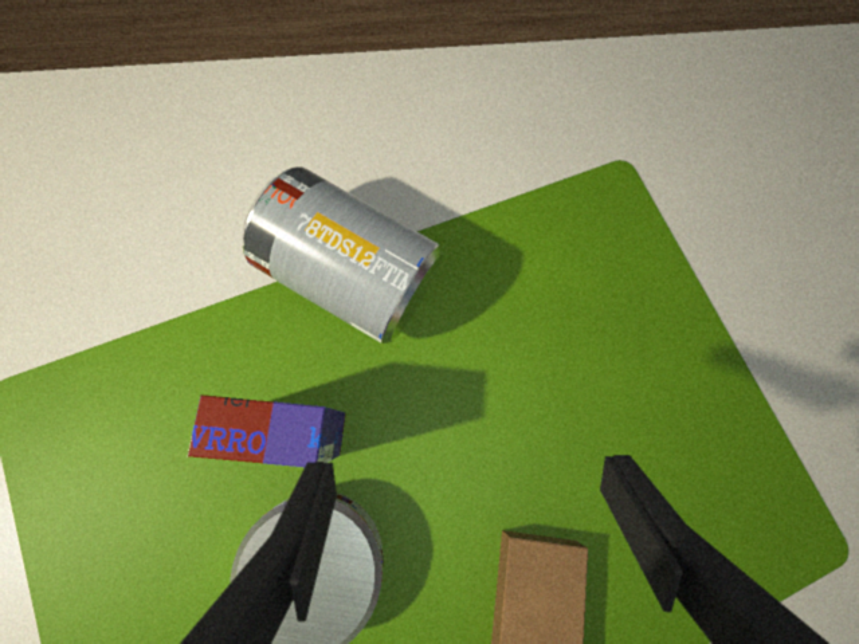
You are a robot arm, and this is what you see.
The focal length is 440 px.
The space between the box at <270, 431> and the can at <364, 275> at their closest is 49 millimetres.
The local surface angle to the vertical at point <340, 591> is 90 degrees.
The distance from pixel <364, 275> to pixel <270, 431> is 98 millimetres.
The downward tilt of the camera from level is 76 degrees.
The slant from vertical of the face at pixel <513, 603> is 90 degrees.
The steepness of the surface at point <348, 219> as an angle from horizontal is 17 degrees.
